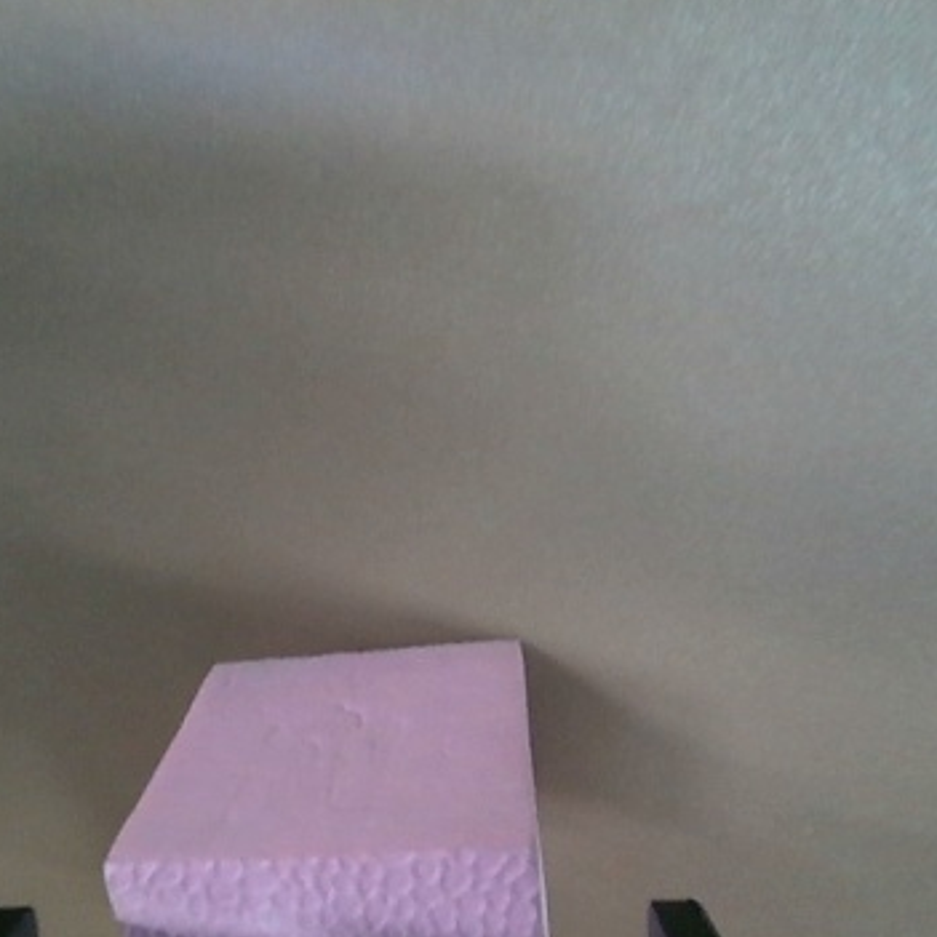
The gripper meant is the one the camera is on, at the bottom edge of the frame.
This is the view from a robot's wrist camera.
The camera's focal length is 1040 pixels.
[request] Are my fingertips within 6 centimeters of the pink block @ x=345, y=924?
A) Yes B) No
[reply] A
